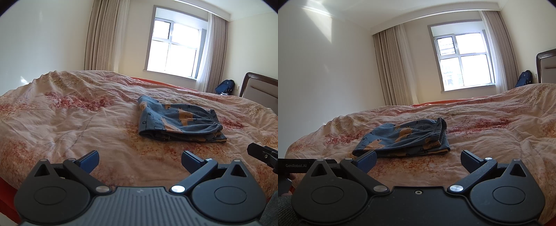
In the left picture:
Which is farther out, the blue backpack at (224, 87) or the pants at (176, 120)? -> The blue backpack, by depth.
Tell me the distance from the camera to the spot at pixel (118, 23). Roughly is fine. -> About 2.08 m.
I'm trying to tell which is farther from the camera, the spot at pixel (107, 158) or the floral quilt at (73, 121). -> I think the floral quilt at (73, 121).
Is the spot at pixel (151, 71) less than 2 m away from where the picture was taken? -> no
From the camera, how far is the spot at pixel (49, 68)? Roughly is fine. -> Maybe 1.34 m.
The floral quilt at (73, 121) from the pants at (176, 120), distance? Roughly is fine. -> About 0.25 m.
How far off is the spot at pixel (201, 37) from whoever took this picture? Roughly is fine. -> Estimated at 2.66 m.
